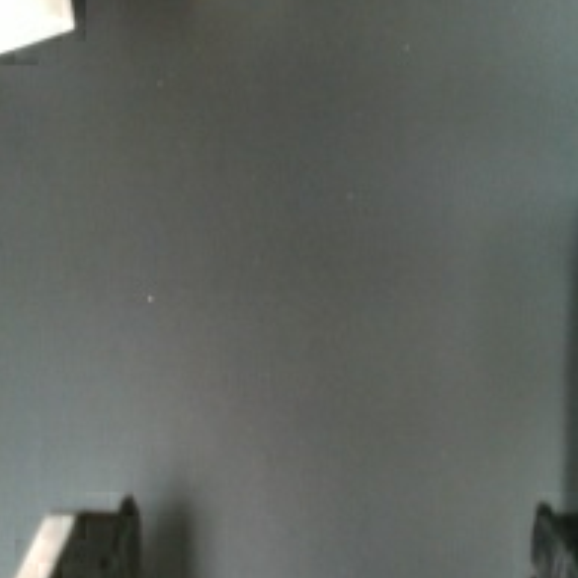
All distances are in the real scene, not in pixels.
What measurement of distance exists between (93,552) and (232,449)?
0.283 ft

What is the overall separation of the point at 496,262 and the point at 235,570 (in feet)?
0.351

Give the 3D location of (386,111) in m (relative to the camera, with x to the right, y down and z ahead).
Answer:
(0.031, -0.032, 0.148)

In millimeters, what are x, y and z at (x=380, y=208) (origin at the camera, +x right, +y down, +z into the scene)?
(30, -15, 151)

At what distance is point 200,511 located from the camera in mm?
161

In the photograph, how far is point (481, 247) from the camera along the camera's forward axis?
0.505 ft

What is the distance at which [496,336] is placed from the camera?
158 millimetres

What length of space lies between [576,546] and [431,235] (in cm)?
8.7

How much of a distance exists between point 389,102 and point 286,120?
0.033 m

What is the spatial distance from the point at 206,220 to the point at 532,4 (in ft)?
0.359

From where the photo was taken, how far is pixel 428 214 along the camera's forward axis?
15.2 centimetres

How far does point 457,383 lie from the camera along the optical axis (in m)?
0.159

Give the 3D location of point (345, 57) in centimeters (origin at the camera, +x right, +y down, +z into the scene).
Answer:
(1.7, -4.0, 14.5)

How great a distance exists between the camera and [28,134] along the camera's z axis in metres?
0.145

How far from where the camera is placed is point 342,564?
0.543 ft

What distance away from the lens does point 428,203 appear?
0.151m

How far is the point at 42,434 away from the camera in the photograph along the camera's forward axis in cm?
15.5

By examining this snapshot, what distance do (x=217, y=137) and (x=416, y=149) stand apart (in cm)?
6.3
